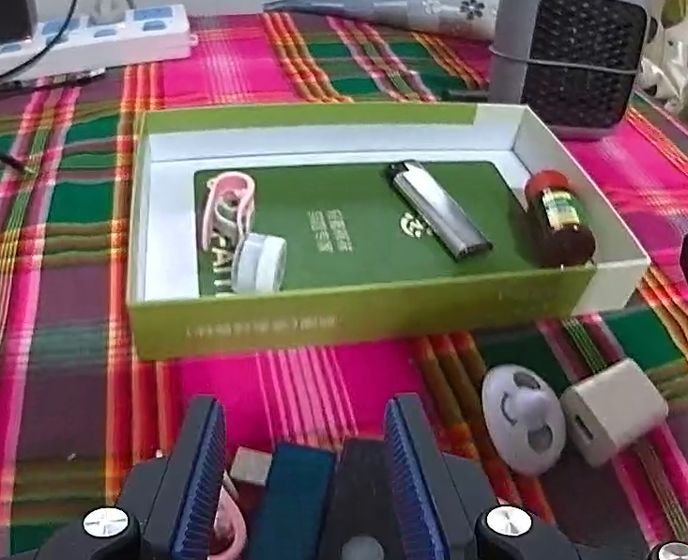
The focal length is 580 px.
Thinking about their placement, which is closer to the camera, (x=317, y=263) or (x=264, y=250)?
(x=264, y=250)

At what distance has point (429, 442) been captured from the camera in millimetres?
103

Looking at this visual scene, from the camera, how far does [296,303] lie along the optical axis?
21.7 centimetres

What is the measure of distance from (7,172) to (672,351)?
1.275ft

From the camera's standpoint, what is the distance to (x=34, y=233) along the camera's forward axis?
0.267 m

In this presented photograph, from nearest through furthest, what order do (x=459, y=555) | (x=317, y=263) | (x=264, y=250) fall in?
(x=459, y=555) < (x=264, y=250) < (x=317, y=263)

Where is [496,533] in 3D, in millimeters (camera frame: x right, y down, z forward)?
(23, 37, 78)

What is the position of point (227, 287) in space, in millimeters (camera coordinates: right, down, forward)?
(-52, 3, 256)

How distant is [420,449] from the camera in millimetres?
100

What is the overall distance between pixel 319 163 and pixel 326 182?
0.73 inches

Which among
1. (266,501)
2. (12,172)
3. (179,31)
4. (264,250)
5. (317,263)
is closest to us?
(266,501)

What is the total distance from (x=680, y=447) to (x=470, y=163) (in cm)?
21.0

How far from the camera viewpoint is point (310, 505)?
0.572ft

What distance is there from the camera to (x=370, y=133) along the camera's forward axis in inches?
13.28

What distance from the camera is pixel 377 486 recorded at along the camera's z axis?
17.7cm

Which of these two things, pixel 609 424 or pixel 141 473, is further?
pixel 609 424

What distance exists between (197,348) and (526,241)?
18.3cm

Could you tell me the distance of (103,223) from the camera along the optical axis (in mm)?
279

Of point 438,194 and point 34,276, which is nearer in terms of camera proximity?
point 34,276

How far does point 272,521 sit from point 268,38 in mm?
427

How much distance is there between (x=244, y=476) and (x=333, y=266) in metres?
0.119

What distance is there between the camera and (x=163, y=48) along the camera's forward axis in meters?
0.421

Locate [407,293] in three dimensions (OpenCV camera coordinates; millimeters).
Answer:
(25, 5, 227)
